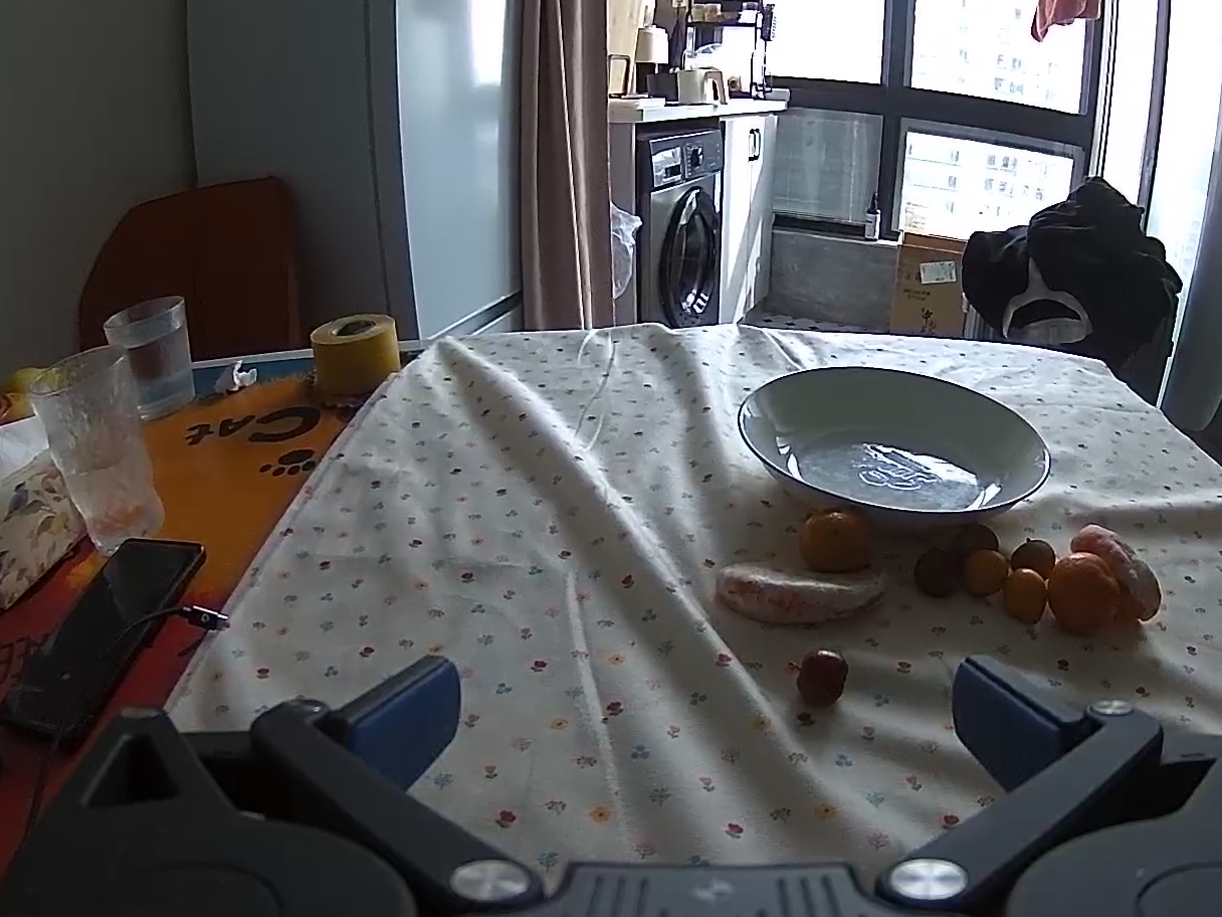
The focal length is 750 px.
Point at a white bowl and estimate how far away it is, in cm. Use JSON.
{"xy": [894, 445], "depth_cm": 52.1}
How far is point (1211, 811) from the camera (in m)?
0.060
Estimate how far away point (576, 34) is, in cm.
121.6
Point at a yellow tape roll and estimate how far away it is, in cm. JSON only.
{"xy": [358, 350], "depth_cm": 58.4}
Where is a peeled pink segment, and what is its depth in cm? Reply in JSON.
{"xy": [755, 591], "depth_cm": 36.2}
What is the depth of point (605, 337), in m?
0.713
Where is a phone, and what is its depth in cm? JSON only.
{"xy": [107, 609], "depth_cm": 32.3}
